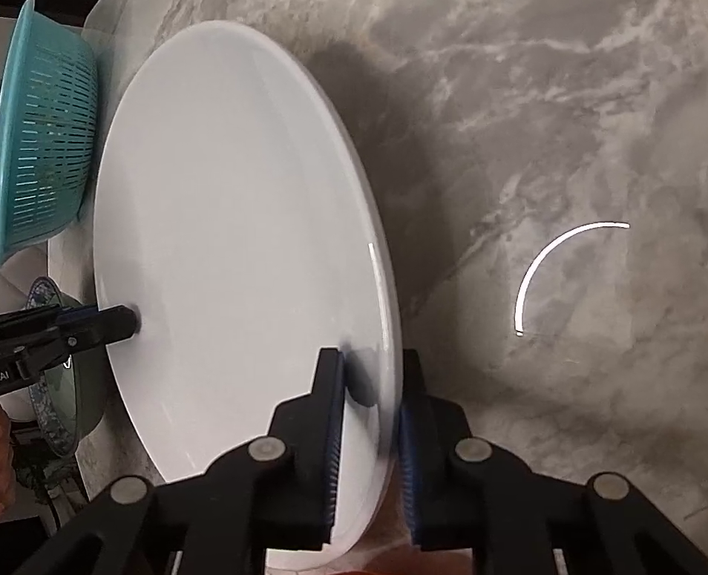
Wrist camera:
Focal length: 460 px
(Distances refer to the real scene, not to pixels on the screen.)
**how far apart pixel (x=416, y=415) and pixel (x=353, y=346)
No need to be exact. Tell me briefly.**
About 34 mm apart.

**How far does the camera sit from pixel (x=416, y=415)? No need to be exact. Tell me briefly.**
Somewhere near 91 mm.

**How far is pixel (x=186, y=442) from me, looking through this camera? No need to be exact. Tell me briefly.**
203 mm, roughly.

**Can you measure pixel (x=186, y=442) to pixel (x=556, y=516)? No need to be exact. Tell me briefly.**
~183 mm

**Between pixel (x=127, y=368) and pixel (x=637, y=93), which is nearer the lens? Tell me briefly.**
Should be pixel (x=637, y=93).

**I need the actual distance from pixel (x=127, y=368) to pixel (x=637, y=93), not the on-screen one. No need to be exact. Tell me briefly.**
About 255 mm apart.

